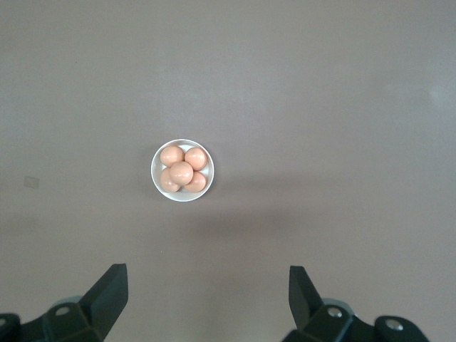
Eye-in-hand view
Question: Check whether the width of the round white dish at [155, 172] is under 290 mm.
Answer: Yes.

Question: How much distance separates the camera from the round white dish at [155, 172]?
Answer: 533 mm.

